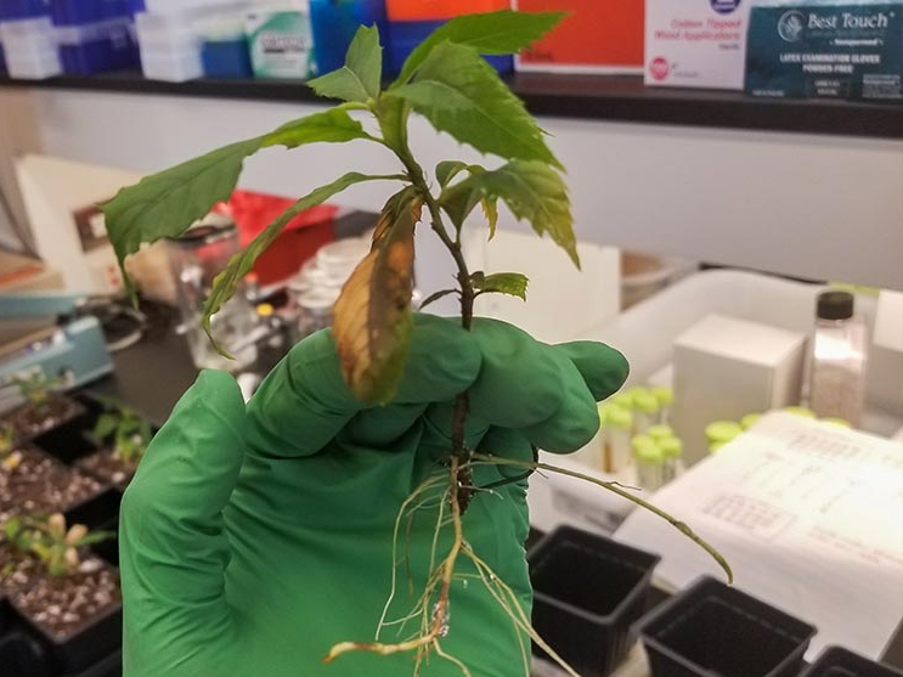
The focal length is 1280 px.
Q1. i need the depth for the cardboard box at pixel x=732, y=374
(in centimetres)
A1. 107.9

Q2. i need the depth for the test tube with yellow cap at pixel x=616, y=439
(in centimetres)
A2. 108.5

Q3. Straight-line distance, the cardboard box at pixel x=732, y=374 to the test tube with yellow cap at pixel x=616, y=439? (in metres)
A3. 0.111

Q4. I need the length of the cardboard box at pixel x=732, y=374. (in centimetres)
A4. 12.8

